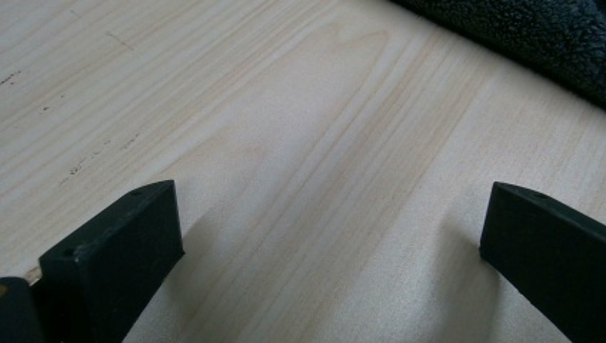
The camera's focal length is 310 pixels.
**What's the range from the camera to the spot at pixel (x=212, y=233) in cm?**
10.0 cm

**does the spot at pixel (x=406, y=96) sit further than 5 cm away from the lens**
yes

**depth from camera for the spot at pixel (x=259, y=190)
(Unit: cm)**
10.7 cm

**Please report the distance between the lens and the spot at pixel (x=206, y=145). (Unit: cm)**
11.5 cm

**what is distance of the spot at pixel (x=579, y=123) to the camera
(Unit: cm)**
12.0 cm

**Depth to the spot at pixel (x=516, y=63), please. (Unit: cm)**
13.4 cm

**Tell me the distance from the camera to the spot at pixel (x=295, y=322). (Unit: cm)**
8.9 cm

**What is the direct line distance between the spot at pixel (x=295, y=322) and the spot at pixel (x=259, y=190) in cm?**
4.3 cm

